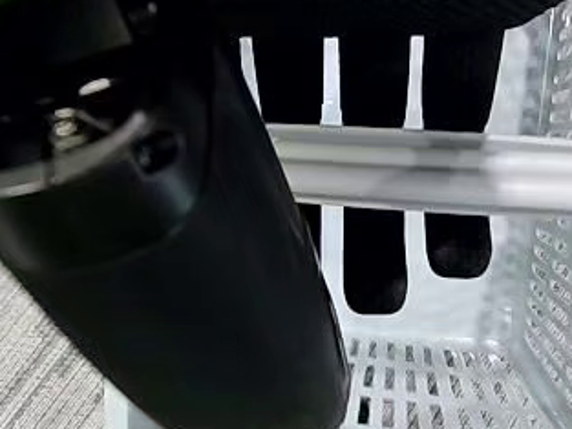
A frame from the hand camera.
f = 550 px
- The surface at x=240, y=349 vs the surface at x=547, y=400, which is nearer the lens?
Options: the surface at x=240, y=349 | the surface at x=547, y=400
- the surface at x=240, y=349
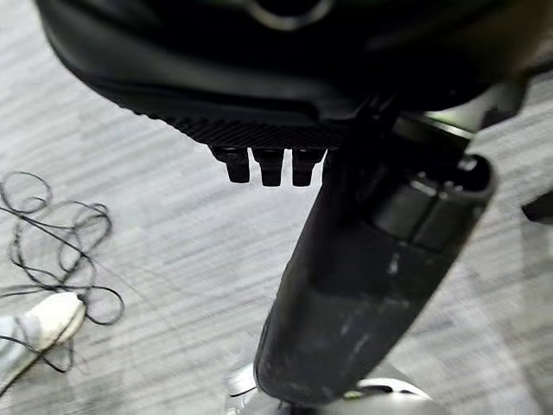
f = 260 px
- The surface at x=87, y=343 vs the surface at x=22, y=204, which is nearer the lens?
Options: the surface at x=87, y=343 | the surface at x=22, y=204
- the surface at x=87, y=343
